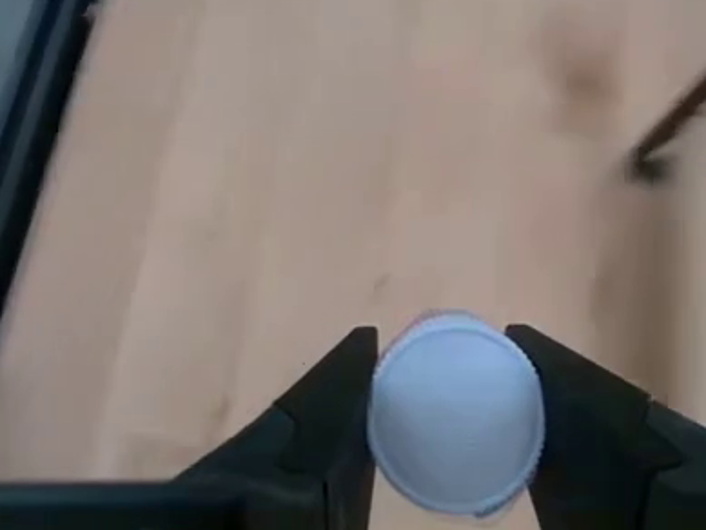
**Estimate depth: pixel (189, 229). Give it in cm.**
24.3 cm

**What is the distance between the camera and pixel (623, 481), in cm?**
6.4 cm

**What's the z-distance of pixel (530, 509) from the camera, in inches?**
8.3 in

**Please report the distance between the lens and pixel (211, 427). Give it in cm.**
22.5 cm

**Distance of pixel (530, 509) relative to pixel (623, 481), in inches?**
6.4 in

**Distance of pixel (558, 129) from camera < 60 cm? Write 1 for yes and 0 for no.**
1

